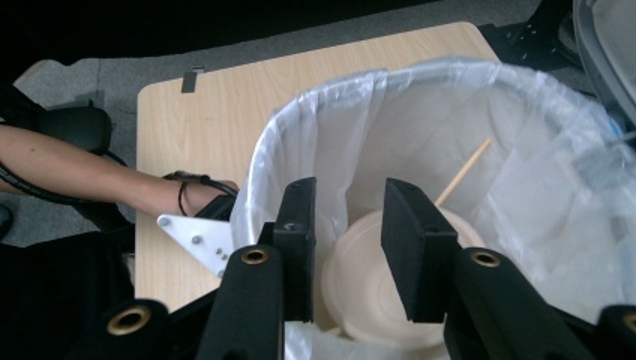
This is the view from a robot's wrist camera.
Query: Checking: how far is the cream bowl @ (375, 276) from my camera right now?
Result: around 289mm
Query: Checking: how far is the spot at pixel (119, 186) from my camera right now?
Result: around 342mm
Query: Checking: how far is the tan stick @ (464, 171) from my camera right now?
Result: around 302mm
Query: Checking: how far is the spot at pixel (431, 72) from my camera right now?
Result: around 215mm
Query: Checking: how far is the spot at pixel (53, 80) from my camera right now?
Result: around 1454mm
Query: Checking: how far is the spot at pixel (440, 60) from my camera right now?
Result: around 216mm
